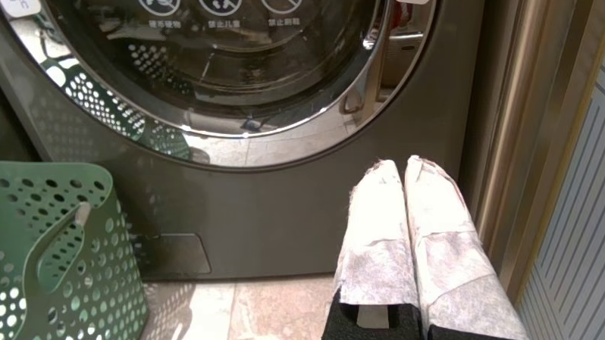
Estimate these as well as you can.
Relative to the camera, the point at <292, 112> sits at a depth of 71.2 cm.
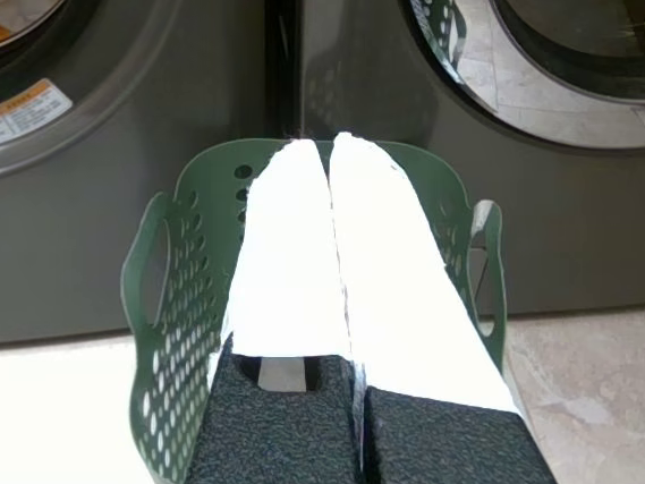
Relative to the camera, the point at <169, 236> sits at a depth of 65.8 cm.
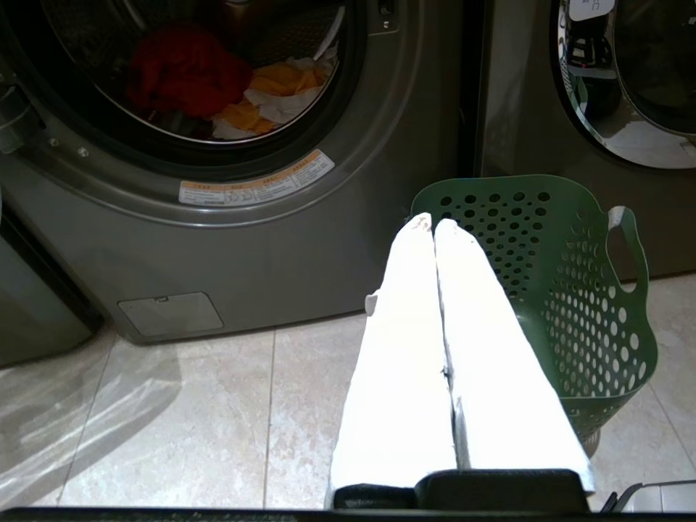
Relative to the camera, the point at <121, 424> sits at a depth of 86.6 cm.
